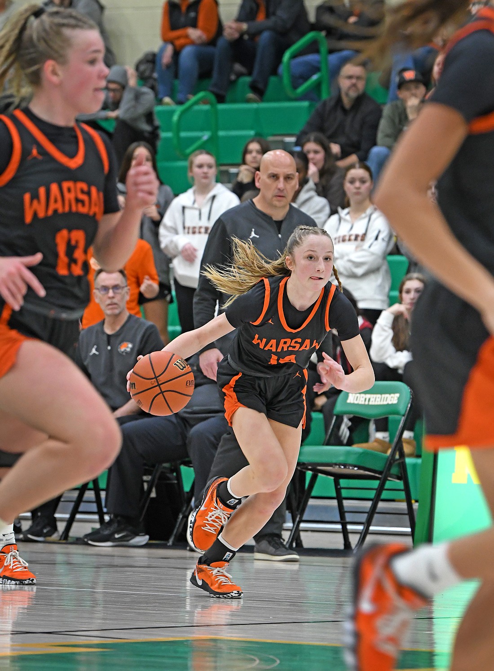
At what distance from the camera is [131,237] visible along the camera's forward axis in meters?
7.06

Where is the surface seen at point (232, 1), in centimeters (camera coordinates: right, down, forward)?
(-22, -515, 3005)

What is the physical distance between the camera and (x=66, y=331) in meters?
6.83

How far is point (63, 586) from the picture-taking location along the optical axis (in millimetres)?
11070

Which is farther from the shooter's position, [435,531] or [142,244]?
[142,244]

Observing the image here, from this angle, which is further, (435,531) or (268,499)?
(435,531)

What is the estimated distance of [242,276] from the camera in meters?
11.5

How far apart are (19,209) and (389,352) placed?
34.4 feet

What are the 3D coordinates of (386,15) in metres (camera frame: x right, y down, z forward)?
(0.34, -0.78, 4.77)

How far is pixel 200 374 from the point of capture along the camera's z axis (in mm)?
16203

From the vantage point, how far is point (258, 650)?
23.6 feet

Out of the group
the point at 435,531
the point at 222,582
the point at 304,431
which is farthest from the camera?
the point at 304,431

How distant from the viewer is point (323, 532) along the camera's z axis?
17.5 metres

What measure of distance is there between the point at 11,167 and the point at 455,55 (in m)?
2.56

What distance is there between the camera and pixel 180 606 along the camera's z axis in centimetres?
966

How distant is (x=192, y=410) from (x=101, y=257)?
868 cm

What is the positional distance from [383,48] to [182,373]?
6329mm

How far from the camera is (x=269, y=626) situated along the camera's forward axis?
843 cm

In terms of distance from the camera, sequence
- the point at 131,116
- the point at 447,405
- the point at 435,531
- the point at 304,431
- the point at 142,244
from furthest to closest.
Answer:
the point at 131,116 > the point at 142,244 > the point at 304,431 > the point at 435,531 > the point at 447,405

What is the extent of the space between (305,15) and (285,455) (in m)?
15.7

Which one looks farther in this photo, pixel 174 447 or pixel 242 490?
pixel 174 447

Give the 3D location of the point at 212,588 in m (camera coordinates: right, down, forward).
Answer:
(-0.18, 1.36, 10.45)

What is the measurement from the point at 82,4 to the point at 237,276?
666 inches
